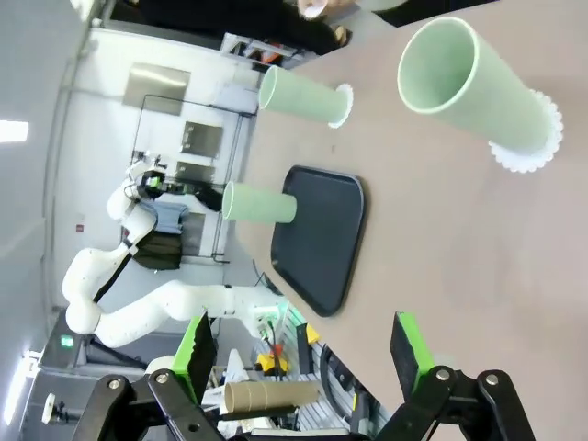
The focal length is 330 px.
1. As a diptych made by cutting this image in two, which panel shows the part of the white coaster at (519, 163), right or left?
right
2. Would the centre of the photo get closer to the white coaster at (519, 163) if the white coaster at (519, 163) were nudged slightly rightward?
no
